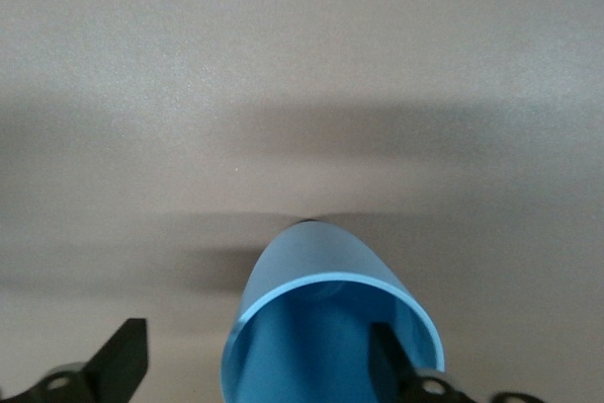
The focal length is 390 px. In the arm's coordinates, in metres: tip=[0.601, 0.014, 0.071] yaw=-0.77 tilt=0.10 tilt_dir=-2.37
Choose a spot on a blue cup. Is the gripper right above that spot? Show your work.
Blue cup: pixel (294, 358)
Spot straight below the gripper: (266, 278)
Gap right in the image ≈ 0.015 m
Gap up in the image ≈ -0.021 m
Image right, in the arm's axes = (cos(yaw), sin(yaw)) = (cos(-0.77), sin(-0.77)) = (0.718, -0.696)
Image up, in the arm's axes = (-sin(yaw), cos(yaw)) = (0.696, 0.718)
Move = gap right * image right + gap up * image up = 0.015 * (0.718, -0.696) + (-0.021) * (0.696, 0.718) = (-0.004, -0.026) m
Target = tip + move = (0.601, 0.014) + (-0.004, -0.026) = (0.597, -0.012) m
Distance to move = sqrt((-0.004)^2 + (-0.026)^2) = 0.026 m
Lined up (within 0.02 m)? 0.026 >= 0.02, so no
